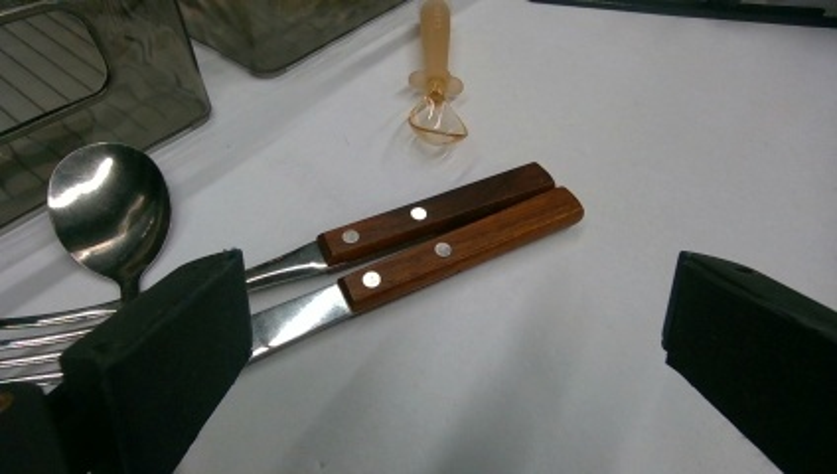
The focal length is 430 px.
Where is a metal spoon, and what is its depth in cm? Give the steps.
Position in the image: (109, 204)
Edges: (59, 163), (159, 249)
Apparent size = √((159 - 59)² + (249 - 163)²) = 132 px
True size ≈ 4.5 cm
Distance from the camera = focal length × true size / apparent size = 430 × 4.5 / 132 = 14.7 cm
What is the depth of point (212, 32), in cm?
21.2
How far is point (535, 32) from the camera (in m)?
0.27
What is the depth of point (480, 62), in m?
0.24
